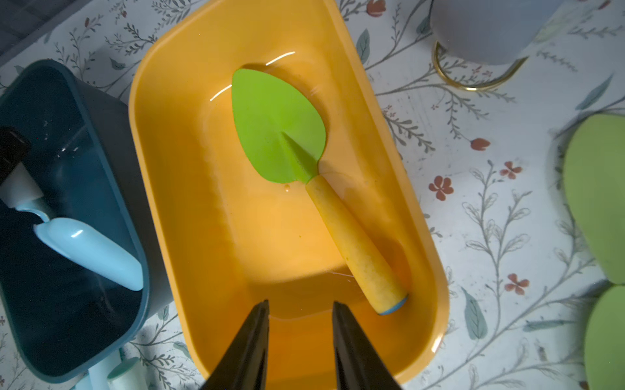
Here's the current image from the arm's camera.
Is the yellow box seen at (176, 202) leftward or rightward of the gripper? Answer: left
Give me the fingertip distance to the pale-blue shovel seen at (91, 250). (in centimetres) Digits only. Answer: 20.4
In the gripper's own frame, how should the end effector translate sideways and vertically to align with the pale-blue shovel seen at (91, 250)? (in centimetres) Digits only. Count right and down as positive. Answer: (-18.3, 3.8)
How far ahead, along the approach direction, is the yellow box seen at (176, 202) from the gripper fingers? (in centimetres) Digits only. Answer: 8.7
